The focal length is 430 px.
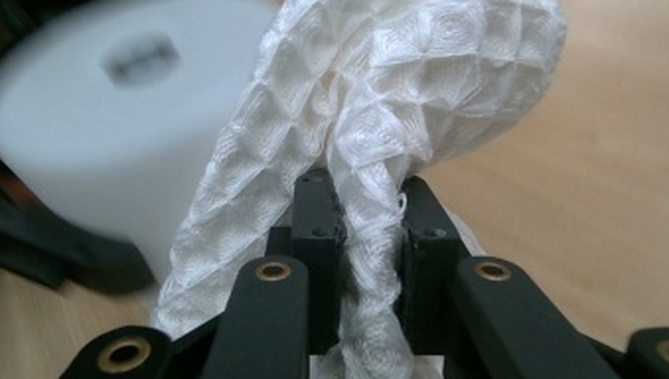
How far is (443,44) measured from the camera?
0.085 m

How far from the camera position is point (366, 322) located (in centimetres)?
7.9

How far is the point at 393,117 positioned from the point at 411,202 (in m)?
0.018

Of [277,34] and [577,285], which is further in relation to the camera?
[577,285]

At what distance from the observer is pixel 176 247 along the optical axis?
98 mm

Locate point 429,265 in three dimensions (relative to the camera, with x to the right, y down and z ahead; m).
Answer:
(0.017, 0.013, 0.076)

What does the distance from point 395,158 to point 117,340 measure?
0.190 feet

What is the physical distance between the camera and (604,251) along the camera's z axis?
211mm

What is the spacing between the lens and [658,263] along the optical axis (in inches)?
7.99

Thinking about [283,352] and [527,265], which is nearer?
[283,352]

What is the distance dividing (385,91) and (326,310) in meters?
0.045

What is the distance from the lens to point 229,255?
9.9 cm

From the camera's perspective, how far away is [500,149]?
270 millimetres

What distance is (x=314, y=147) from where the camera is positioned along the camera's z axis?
98mm

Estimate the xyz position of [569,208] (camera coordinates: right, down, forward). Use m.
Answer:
(0.125, 0.010, 0.232)

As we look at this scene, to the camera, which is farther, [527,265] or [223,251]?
[527,265]

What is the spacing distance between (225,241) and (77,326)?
19.0 cm

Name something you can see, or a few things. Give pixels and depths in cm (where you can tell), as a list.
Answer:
- cup (113, 113)
- cloth (399, 93): 8.7 cm
